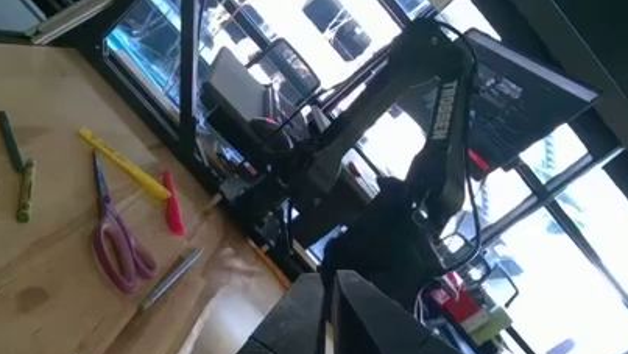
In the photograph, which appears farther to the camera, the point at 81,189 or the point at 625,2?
the point at 625,2

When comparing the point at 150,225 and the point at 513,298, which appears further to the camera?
the point at 513,298

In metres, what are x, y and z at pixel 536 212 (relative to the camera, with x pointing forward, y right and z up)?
(3.450, 1.470, -0.243)

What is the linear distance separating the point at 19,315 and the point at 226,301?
282 mm

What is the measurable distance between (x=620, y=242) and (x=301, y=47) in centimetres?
242.8

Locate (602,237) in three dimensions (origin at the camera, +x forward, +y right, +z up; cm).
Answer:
(340.5, 187.2, -40.2)

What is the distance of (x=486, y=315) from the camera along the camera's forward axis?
2.483m

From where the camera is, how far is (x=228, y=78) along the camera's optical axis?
3.940 feet

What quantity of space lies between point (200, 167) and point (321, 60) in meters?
2.636

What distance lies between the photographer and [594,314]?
3.509 meters

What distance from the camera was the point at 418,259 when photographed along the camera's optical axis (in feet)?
1.866

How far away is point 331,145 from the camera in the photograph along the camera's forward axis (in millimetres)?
762

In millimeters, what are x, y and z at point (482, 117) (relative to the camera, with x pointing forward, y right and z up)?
(1209, 386, 135)

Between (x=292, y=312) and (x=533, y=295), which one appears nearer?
(x=292, y=312)

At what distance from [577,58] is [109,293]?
3284 millimetres

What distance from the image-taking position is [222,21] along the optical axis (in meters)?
3.317

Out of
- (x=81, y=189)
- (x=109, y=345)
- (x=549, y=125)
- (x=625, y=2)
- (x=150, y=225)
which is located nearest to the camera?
(x=109, y=345)

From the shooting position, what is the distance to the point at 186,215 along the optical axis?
0.647 metres

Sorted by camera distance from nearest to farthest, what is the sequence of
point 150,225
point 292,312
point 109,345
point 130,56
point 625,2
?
point 292,312
point 109,345
point 150,225
point 130,56
point 625,2

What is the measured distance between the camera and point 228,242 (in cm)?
70.4

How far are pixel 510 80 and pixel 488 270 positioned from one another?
103.06 inches

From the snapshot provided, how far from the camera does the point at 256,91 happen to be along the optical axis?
1387 millimetres

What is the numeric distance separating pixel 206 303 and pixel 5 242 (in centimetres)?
23.3
